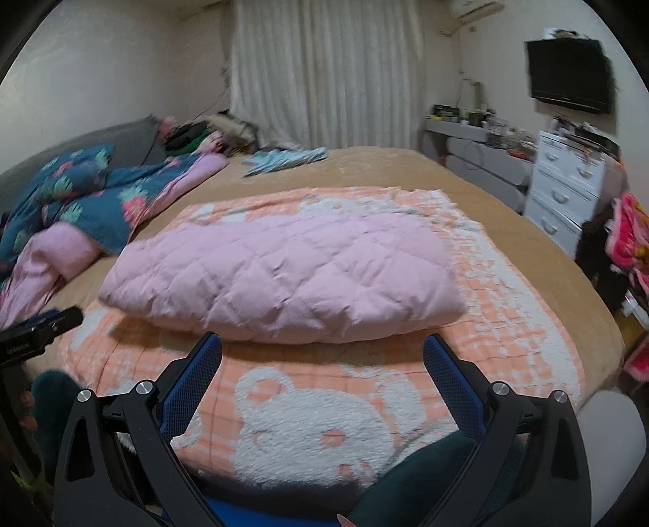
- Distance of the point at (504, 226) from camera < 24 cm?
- no
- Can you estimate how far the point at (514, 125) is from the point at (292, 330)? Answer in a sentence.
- The distance is about 238.2 cm.
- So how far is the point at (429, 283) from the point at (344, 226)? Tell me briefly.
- About 17.0 cm apart.
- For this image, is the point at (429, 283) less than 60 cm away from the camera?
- yes
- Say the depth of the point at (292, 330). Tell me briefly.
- Roughly 30.4 cm from the viewpoint.
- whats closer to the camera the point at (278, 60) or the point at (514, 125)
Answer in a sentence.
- The point at (514, 125) is the nearer one.
